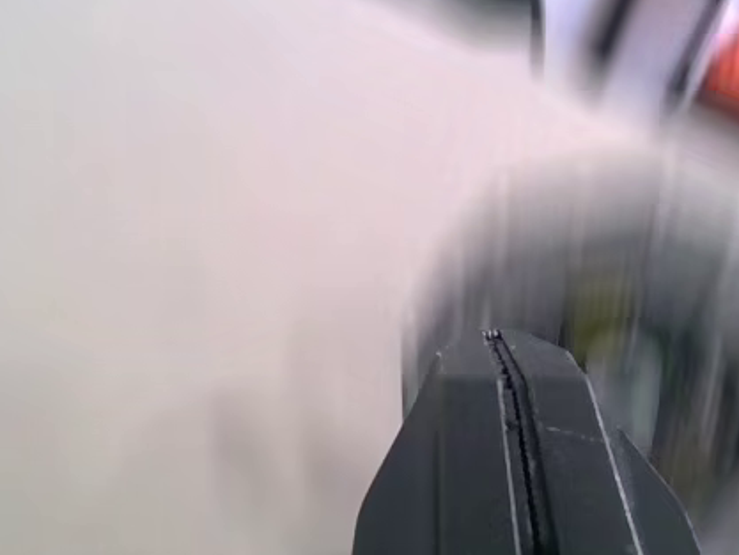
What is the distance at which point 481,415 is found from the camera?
0.07 metres

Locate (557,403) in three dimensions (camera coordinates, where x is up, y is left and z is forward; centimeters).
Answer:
(-1.3, -1.9, 7.0)

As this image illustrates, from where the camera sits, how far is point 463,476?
0.06 meters

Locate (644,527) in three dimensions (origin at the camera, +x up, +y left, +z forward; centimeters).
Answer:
(-2.2, -2.4, 5.8)

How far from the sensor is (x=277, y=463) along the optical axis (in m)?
0.19

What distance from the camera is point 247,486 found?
0.18 m

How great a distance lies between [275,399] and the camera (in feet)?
0.68

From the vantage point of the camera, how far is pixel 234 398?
207mm

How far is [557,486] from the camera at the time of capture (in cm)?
6.1

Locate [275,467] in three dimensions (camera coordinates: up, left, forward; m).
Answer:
(-0.051, 0.025, 0.191)

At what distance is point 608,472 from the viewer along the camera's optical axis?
62mm

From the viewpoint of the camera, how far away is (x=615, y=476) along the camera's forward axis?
6.2cm
